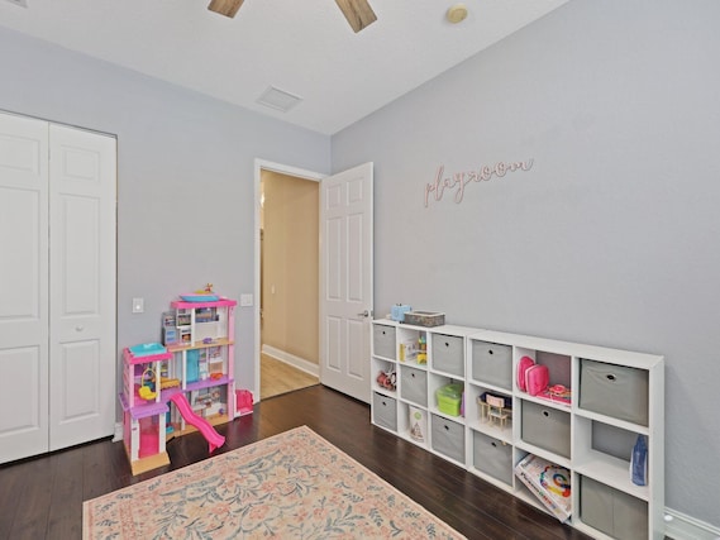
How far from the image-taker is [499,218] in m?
2.44

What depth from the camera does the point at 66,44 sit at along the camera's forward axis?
7.60ft

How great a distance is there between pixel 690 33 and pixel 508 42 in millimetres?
985

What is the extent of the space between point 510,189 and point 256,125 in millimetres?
2474

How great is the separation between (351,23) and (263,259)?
4160mm

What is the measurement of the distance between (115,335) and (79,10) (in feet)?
7.33

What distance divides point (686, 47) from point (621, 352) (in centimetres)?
156

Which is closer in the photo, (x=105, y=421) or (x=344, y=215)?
(x=105, y=421)

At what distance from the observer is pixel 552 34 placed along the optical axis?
7.12 feet

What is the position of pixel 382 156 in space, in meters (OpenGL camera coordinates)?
(0.21, 1.12, -3.30)

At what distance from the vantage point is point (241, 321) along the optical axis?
3.22 metres

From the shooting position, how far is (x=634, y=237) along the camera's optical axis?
1.87 meters

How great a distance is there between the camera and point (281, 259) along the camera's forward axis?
498cm

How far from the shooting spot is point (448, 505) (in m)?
1.92

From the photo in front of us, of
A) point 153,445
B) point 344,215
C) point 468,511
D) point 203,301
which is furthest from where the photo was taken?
point 344,215

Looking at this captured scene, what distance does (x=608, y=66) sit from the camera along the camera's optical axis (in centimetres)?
196

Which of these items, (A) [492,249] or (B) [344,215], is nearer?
(A) [492,249]

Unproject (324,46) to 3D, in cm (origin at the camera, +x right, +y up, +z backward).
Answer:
(-26, 163, -241)

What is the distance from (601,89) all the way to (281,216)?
389 cm

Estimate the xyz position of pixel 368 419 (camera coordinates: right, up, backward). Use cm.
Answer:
(7, -135, -304)

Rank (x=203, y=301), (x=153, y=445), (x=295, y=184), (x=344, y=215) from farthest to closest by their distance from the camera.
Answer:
(x=295, y=184)
(x=344, y=215)
(x=203, y=301)
(x=153, y=445)

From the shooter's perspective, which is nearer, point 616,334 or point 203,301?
point 616,334

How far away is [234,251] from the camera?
126 inches
